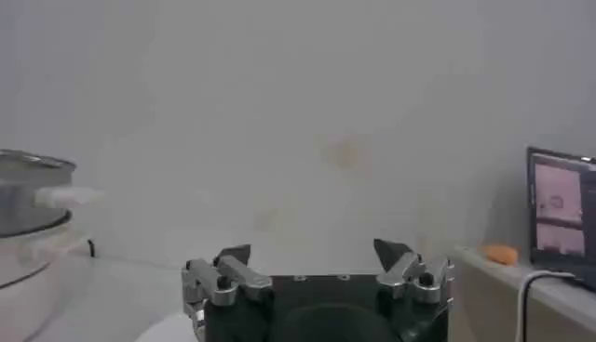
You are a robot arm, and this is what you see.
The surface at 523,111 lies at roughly 0.684m from the camera.
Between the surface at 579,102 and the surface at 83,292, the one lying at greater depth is the surface at 579,102.
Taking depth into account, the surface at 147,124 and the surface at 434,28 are 0.660m apart.
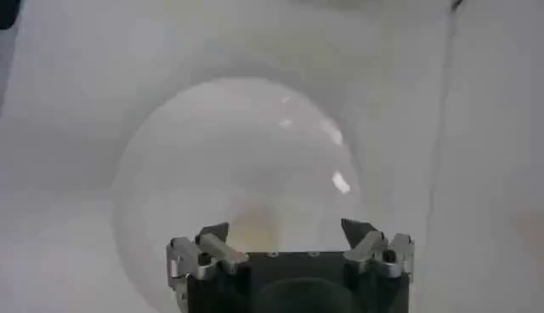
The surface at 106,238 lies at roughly 0.306m from the camera.
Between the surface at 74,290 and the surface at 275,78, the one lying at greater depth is the surface at 275,78.
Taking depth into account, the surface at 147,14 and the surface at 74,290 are 0.322m apart.
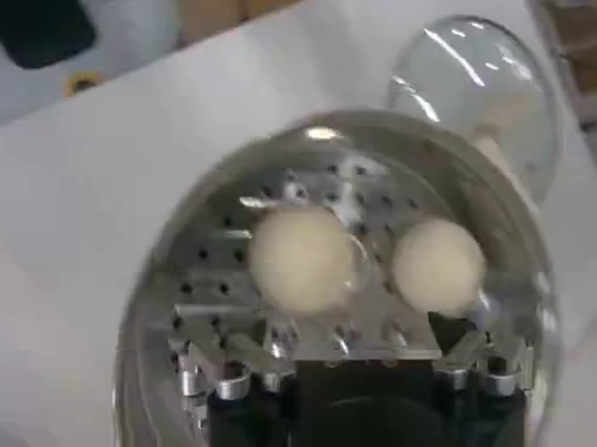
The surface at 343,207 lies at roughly 0.310m from the camera.
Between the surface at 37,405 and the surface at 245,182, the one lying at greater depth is the surface at 37,405.
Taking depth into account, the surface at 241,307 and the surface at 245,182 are 0.088m apart.
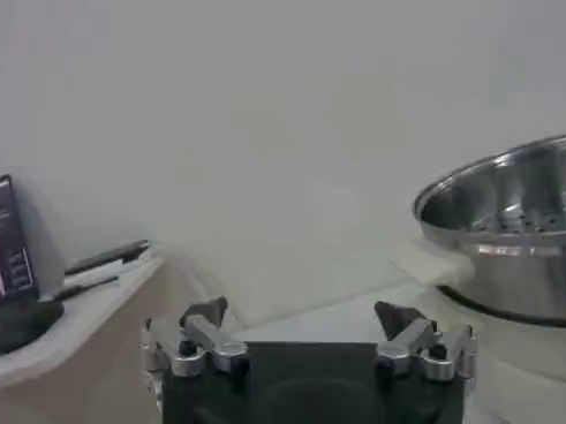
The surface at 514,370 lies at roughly 0.336m from the camera.
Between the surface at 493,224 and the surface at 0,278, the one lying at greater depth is the surface at 0,278.
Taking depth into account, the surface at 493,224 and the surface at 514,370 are 0.181m apart.
